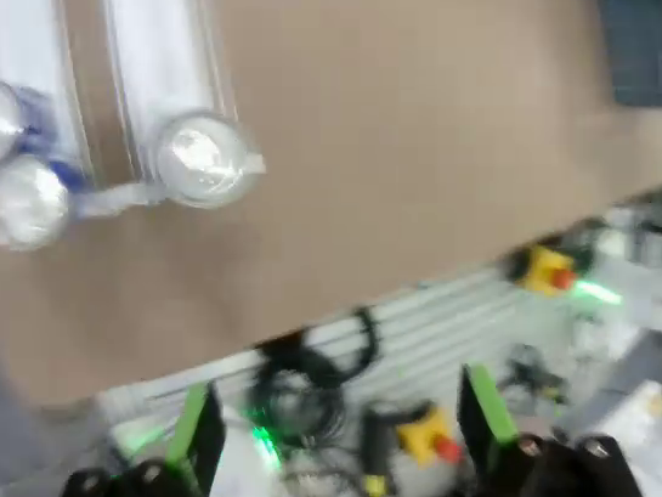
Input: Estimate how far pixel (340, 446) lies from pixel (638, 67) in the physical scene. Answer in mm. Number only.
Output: 758
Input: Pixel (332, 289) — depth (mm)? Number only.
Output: 442
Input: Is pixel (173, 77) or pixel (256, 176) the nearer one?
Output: pixel (173, 77)
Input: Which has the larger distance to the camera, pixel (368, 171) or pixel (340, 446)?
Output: pixel (340, 446)
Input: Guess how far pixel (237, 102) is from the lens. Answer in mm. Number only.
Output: 368
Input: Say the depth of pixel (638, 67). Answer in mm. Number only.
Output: 521
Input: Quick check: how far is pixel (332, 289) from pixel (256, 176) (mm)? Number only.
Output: 137
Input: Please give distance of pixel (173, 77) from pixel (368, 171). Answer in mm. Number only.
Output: 208
